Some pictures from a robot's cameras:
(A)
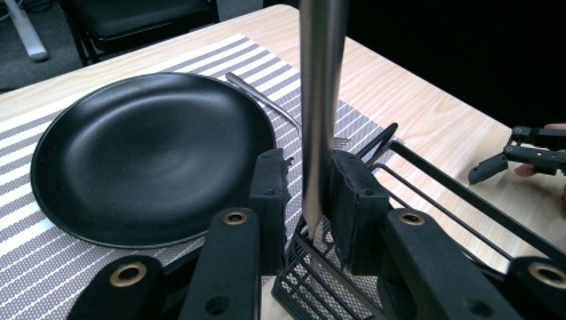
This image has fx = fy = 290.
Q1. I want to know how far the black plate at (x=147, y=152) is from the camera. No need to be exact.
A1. 28 cm

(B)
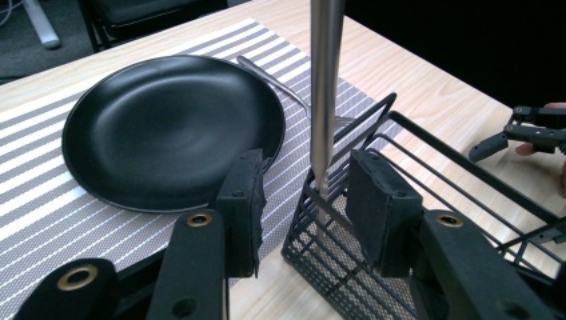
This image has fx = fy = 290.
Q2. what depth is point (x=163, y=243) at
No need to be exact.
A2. 24 cm

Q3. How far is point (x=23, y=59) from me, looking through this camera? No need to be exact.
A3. 130 cm

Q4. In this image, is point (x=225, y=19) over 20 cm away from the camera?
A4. Yes

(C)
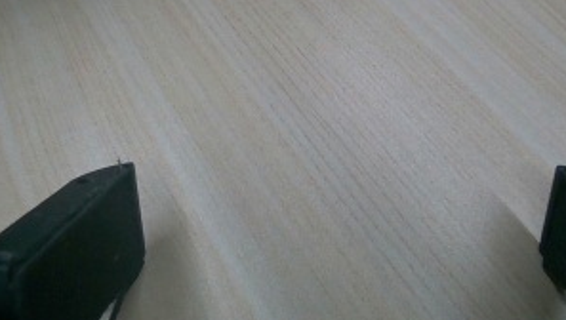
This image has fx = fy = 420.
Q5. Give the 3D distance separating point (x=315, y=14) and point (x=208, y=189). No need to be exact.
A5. 7 cm

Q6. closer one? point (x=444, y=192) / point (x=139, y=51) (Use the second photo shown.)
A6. Point (x=444, y=192)

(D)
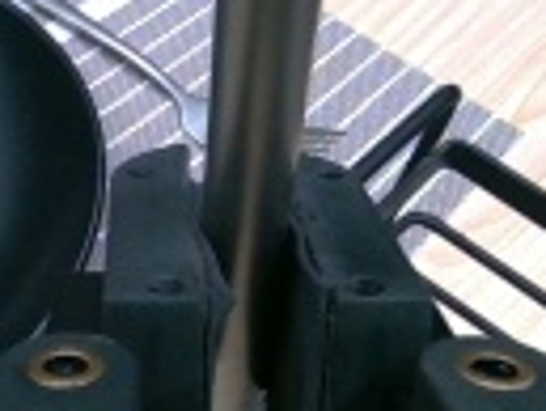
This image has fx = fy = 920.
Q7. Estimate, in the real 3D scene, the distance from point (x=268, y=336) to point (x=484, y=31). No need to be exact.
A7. 31 cm

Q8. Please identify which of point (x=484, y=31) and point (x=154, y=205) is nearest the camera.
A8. Point (x=154, y=205)

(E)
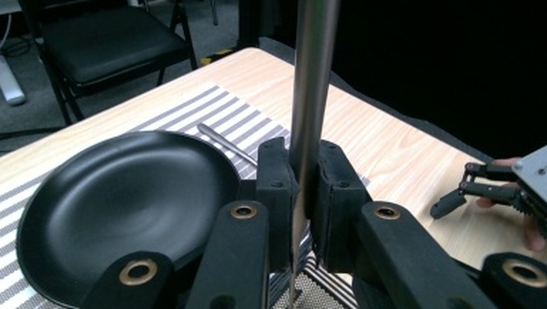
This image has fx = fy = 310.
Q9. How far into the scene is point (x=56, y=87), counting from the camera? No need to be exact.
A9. 103 cm

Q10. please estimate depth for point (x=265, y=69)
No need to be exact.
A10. 55 cm

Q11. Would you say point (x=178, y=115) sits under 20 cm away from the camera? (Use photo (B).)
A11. No

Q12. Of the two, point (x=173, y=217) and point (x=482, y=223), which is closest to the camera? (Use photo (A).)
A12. Point (x=173, y=217)

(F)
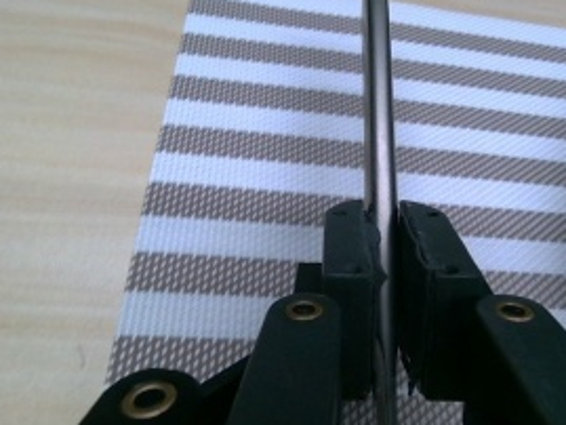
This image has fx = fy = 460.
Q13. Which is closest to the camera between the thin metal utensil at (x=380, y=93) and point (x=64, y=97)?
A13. The thin metal utensil at (x=380, y=93)

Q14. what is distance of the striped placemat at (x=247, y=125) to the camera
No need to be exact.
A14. 15 cm

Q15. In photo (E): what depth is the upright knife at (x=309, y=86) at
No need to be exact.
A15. 8 cm

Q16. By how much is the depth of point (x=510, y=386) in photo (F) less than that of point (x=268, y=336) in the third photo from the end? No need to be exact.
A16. 4 cm

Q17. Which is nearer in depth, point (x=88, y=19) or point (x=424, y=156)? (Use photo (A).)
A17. Point (x=424, y=156)

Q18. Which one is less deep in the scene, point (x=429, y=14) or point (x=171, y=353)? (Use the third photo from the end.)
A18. Point (x=171, y=353)

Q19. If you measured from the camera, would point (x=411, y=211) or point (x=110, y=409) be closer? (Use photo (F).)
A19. Point (x=110, y=409)

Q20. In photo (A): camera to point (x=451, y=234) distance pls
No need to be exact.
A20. 27 cm

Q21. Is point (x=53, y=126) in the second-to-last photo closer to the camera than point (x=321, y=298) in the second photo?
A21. No

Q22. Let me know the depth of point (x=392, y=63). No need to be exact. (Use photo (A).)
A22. 45 cm

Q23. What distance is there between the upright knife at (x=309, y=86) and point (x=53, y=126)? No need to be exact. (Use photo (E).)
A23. 157 cm

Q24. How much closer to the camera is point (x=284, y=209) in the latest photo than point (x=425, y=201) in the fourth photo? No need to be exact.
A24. 19 cm

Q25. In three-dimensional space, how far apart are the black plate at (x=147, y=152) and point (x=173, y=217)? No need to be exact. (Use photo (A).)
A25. 8 cm

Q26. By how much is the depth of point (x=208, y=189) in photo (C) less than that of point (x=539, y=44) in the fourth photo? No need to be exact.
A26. 28 cm

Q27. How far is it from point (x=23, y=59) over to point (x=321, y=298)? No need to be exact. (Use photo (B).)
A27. 170 cm

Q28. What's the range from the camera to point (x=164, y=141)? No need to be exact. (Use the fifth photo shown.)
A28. 37 cm

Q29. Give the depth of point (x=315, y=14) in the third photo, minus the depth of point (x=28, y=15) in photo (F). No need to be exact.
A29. -5 cm

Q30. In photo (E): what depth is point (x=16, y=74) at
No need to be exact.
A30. 155 cm

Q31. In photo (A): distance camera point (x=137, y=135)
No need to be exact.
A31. 29 cm

